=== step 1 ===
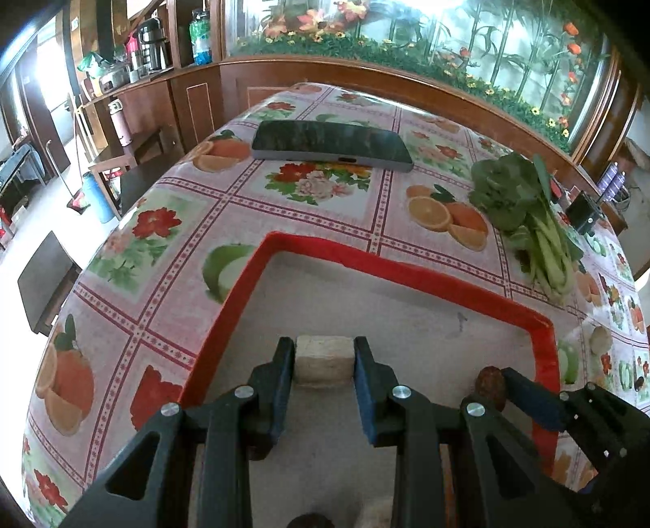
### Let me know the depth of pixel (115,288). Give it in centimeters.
About 12.7 centimetres.

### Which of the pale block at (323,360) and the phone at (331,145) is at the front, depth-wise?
The pale block.

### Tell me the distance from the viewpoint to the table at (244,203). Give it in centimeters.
About 18.1 centimetres.

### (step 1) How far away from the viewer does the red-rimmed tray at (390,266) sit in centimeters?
About 13.1 centimetres.

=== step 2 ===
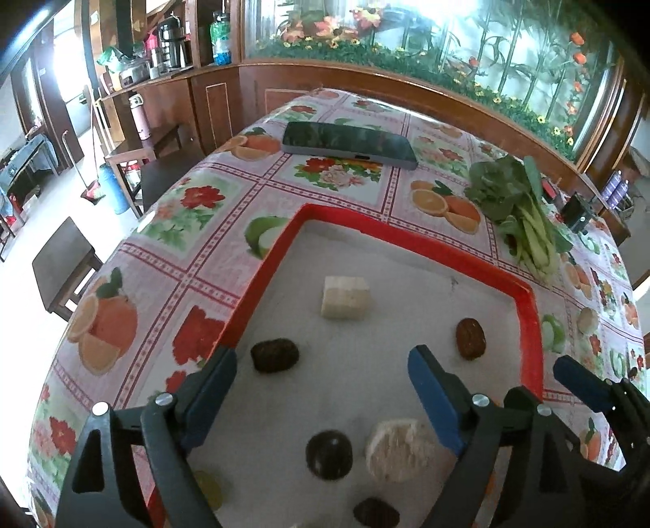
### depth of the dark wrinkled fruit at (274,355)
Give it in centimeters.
About 13.0 centimetres.

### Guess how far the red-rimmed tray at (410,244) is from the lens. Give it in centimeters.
About 17.1 centimetres.

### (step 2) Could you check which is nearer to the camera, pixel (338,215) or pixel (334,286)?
Pixel (334,286).

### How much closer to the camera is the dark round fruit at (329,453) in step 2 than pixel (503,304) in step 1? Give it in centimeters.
2.6 centimetres.

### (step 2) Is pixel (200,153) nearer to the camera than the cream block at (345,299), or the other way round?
The cream block at (345,299).

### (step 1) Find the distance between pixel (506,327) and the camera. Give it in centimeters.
About 13.4 centimetres.

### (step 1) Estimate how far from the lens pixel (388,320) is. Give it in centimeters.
About 13.8 centimetres.

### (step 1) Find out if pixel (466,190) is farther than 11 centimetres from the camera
Yes.

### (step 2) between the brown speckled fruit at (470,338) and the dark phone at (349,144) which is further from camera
The dark phone.

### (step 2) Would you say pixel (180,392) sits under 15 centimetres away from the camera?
Yes.

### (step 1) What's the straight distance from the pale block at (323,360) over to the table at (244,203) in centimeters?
About 13.6 centimetres.

